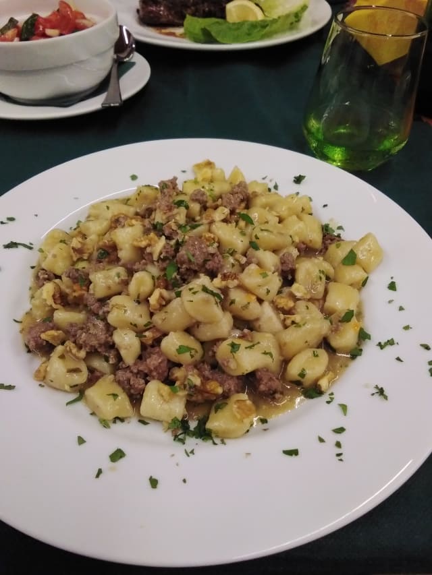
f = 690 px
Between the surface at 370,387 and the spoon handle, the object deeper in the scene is the spoon handle.
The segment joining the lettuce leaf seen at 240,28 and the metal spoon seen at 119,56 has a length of 13.3 cm.
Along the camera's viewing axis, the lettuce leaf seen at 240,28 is 70.6 cm out.
